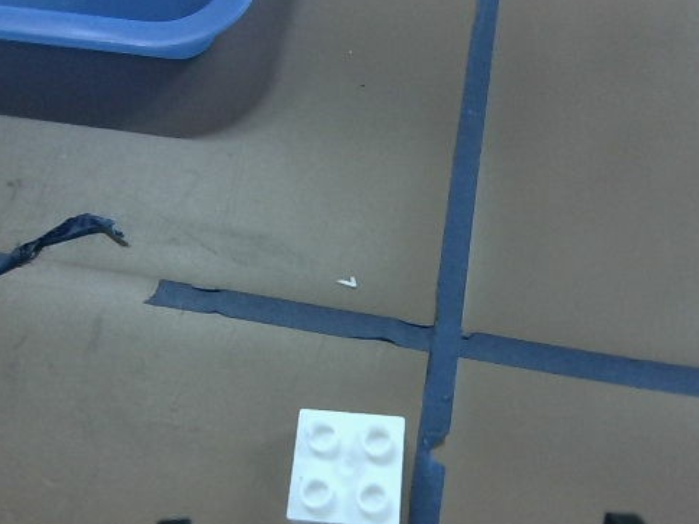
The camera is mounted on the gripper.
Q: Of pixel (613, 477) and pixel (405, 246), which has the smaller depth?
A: Pixel (613, 477)
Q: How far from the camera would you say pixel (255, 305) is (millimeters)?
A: ~234 millimeters
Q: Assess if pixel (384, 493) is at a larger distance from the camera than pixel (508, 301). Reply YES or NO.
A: NO
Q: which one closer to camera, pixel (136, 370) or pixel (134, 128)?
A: Pixel (136, 370)
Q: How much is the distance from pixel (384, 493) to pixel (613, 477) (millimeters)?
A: ~77 millimeters
